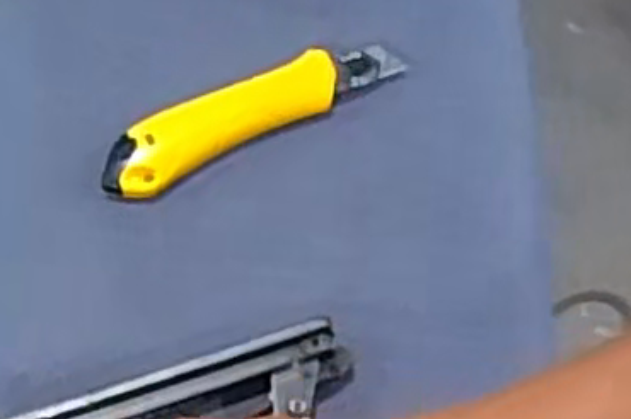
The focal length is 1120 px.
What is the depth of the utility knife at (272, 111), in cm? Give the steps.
Edge pixels: (102, 188), (385, 48)
Actual size across the view ~ 16.9 cm
Size in the image = sqrt((385 - 102)**2 + (188 - 48)**2) = 316 px
Depth = focal length * actual size / size in the image = 1120 * 16.9 / 316 = 59.9 cm
